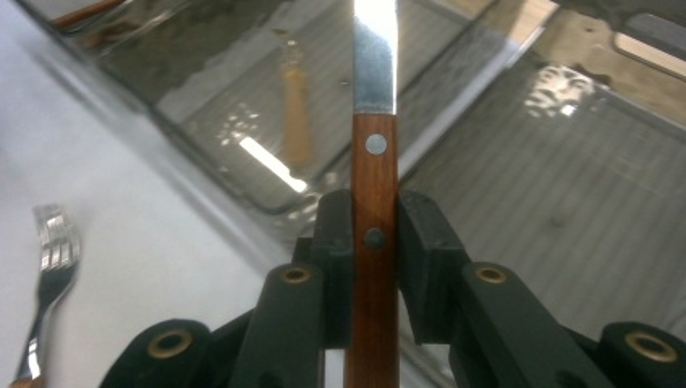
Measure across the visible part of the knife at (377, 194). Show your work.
Actual span ≈ 1.1 cm
Opposite edges: (353, 194), (397, 194)
Span in pixels = 397 - 353 = 44 px
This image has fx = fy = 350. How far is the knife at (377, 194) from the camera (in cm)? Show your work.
Depth = focal length · actual span / span in pixels = 350 · 1.1 / 44 = 8.8 cm
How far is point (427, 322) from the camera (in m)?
0.072
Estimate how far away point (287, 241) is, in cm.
20.4
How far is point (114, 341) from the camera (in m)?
0.207
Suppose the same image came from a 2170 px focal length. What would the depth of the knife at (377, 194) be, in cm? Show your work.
Depth = focal length · actual span / span in pixels = 2170 · 1.1 / 44 = 54.2 cm
